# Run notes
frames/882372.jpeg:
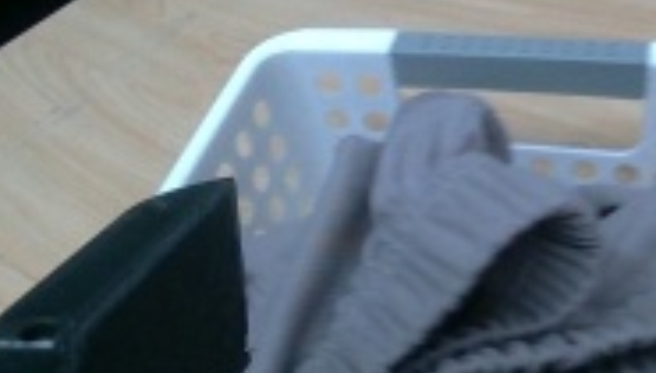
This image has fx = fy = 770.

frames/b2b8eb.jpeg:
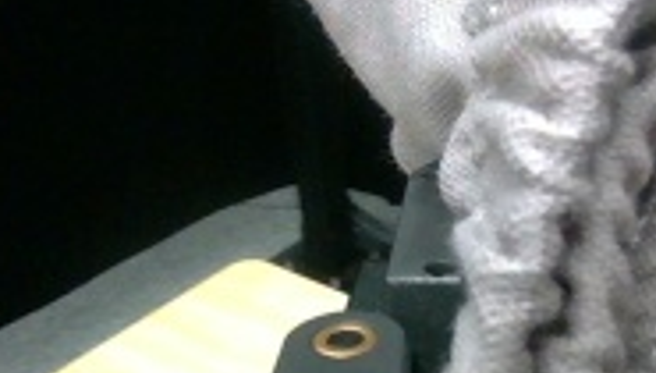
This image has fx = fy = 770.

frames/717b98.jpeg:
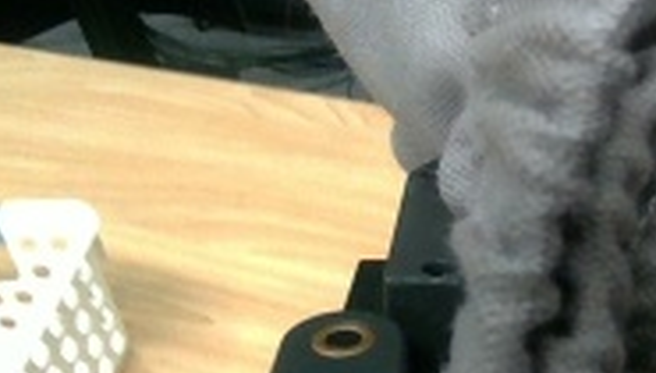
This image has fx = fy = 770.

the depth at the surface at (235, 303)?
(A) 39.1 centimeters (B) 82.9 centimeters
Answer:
(A) 39.1 centimeters
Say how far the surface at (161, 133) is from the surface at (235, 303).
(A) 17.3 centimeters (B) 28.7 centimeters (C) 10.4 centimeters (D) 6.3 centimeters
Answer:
(A) 17.3 centimeters
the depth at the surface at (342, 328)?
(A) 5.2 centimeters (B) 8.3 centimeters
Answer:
(B) 8.3 centimeters
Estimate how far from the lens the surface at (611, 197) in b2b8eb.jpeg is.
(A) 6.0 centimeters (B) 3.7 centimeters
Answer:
(A) 6.0 centimeters
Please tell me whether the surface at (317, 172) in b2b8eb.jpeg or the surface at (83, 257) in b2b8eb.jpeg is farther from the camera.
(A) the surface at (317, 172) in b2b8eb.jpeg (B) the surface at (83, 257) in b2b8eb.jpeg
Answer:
(A) the surface at (317, 172) in b2b8eb.jpeg
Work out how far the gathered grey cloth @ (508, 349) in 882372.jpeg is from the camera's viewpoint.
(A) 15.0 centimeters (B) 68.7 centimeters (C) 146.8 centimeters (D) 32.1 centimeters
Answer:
(A) 15.0 centimeters
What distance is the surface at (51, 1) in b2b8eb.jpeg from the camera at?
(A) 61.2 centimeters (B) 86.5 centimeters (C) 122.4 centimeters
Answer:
(C) 122.4 centimeters
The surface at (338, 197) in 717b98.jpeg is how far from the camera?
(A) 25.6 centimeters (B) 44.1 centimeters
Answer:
(B) 44.1 centimeters
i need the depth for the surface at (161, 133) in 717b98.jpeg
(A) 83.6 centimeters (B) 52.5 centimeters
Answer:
(B) 52.5 centimeters
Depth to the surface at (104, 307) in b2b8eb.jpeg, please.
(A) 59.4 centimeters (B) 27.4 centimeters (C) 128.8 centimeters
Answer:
(C) 128.8 centimeters
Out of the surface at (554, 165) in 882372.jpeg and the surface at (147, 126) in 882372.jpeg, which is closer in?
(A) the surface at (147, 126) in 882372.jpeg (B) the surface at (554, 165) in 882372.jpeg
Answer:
(B) the surface at (554, 165) in 882372.jpeg
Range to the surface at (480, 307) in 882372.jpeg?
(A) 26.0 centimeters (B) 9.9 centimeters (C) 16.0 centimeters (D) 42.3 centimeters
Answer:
(C) 16.0 centimeters
